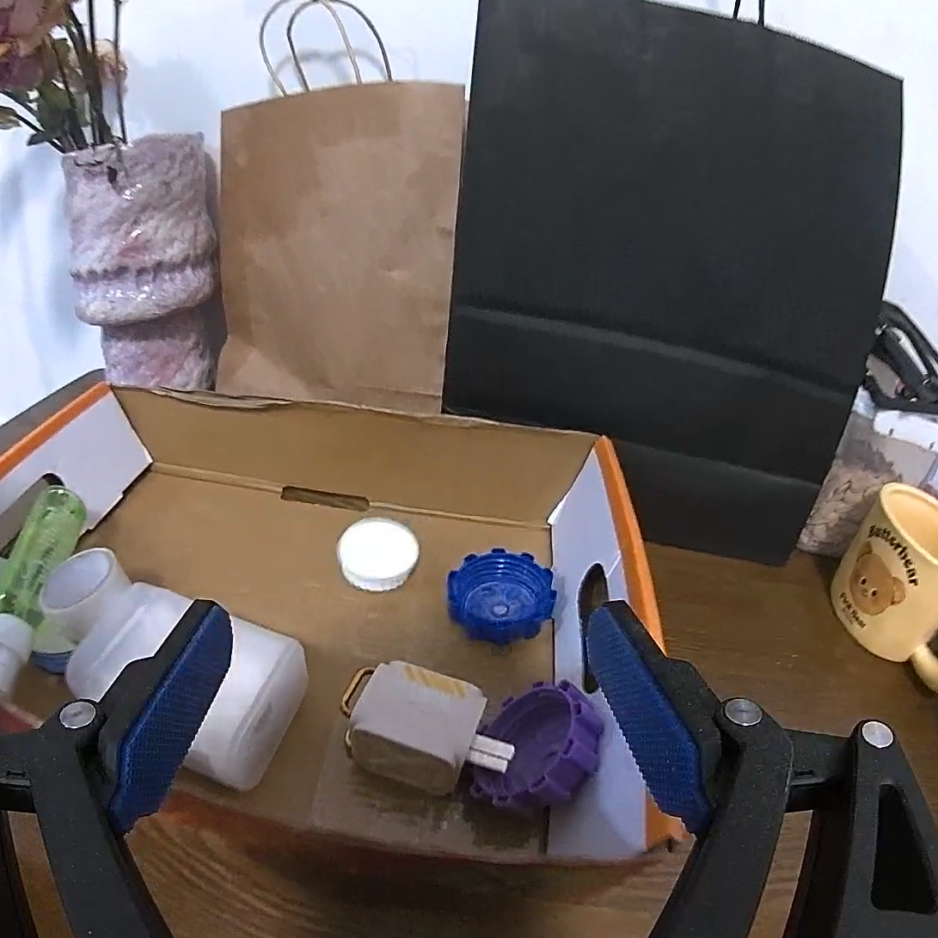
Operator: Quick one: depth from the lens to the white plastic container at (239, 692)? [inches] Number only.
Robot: 6.6
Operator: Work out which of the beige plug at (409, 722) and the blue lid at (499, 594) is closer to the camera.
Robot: beige plug
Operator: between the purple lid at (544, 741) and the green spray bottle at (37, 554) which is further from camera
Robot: green spray bottle
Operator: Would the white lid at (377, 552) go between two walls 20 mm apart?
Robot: no
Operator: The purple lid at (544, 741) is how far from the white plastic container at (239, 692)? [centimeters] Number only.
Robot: 10.9
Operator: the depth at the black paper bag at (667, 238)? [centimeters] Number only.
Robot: 23.1
